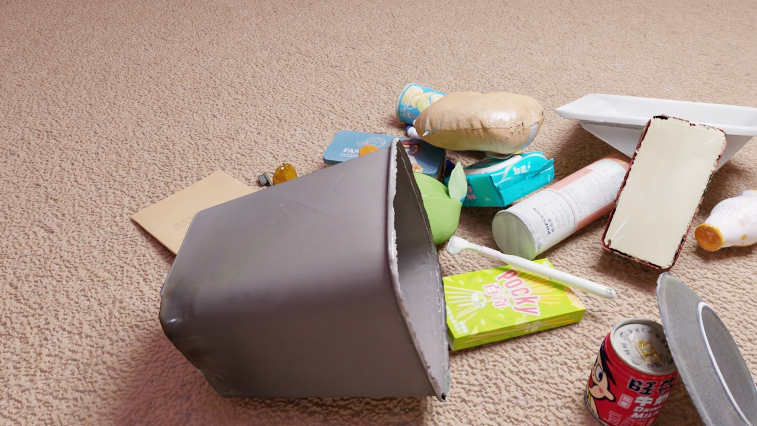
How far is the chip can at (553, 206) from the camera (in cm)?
70.6
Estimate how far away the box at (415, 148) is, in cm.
79.7
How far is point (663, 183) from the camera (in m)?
0.590
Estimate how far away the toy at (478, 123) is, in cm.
76.0
